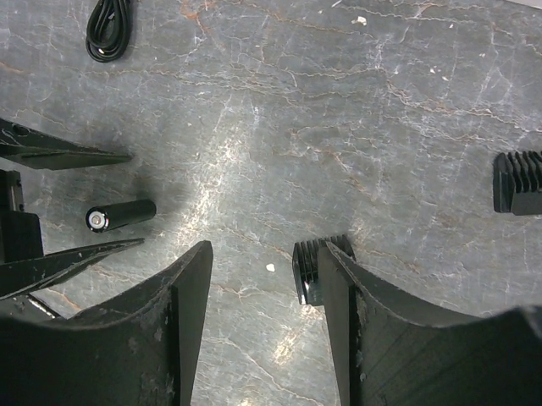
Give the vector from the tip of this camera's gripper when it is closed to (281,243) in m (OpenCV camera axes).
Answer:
(0.012, 0.011, 0.120)

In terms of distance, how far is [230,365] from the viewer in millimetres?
286

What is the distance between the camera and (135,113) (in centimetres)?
28.3

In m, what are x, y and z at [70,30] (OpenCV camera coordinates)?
(-0.174, -0.152, 0.287)

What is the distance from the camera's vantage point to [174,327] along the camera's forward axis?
91 mm

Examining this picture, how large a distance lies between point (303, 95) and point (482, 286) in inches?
7.80

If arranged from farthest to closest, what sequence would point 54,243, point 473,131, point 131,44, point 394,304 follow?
point 54,243 > point 131,44 > point 473,131 > point 394,304

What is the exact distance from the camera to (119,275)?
0.297 meters

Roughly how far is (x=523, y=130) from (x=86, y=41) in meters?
0.347

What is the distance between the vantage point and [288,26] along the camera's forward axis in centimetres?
25.5

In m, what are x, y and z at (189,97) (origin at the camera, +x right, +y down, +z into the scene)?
(-0.066, -0.088, 0.273)

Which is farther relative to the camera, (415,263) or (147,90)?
(147,90)

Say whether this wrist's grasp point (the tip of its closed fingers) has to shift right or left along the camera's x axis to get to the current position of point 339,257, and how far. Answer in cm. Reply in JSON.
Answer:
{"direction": "right", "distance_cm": 2.7}

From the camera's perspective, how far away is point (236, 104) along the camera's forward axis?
26.7cm

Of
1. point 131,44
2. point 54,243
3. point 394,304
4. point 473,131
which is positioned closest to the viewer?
point 394,304

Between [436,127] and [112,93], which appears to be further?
[112,93]

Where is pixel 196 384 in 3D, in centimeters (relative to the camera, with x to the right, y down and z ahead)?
(-6.5, 16.1, 29.3)

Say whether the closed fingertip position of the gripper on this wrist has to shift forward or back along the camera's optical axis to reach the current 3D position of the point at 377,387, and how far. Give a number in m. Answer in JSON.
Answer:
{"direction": "back", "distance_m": 0.076}

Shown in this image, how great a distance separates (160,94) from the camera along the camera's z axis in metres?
0.277

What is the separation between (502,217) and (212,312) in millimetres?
239

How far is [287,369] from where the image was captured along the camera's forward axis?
0.277 m

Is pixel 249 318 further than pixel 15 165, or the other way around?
pixel 15 165

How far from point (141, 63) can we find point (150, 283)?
24.1cm

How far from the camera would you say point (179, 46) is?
27.1cm

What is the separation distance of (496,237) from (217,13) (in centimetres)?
27.5

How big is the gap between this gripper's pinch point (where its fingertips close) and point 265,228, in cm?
12.2

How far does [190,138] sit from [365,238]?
16.3 cm
